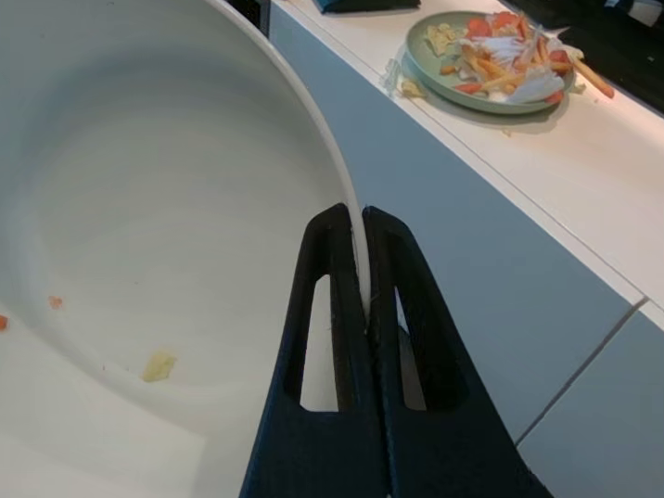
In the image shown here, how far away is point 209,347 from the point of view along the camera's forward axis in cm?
17.3

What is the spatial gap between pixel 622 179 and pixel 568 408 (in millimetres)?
241

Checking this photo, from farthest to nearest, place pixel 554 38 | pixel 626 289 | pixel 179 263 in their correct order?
pixel 554 38, pixel 626 289, pixel 179 263

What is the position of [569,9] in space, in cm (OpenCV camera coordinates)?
(31.9, -32.2, 81.6)

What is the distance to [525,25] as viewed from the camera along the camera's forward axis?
716mm

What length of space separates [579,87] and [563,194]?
191mm

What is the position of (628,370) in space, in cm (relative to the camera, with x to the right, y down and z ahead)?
(26.3, 10.9, 54.3)

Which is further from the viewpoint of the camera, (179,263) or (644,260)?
(644,260)

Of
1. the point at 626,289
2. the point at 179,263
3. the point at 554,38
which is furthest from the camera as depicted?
the point at 554,38

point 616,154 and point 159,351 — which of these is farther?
point 616,154

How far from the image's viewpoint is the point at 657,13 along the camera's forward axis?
0.800 metres

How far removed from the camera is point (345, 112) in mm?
746

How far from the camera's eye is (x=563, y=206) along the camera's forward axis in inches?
23.03

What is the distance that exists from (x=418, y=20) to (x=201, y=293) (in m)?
0.710

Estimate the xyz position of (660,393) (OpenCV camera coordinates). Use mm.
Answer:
(282, 125, 526)

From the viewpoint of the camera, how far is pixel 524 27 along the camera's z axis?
71.5 cm

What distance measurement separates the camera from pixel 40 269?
169 millimetres

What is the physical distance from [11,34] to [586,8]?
0.859 meters

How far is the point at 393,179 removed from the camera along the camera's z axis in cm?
71.5

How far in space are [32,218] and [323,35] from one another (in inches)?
24.76

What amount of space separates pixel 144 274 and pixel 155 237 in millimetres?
11

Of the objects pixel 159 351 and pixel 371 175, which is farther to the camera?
pixel 371 175

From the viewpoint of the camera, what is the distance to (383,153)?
2.340 feet
